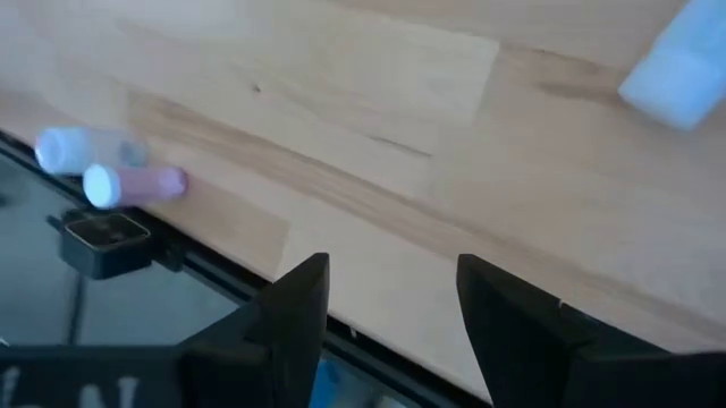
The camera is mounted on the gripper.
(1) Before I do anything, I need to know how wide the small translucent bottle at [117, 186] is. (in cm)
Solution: 2.5
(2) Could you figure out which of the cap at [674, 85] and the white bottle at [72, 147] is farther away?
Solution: white bottle
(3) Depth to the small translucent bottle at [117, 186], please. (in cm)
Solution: 23.3
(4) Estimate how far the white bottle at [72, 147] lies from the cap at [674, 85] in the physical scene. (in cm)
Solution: 33.9
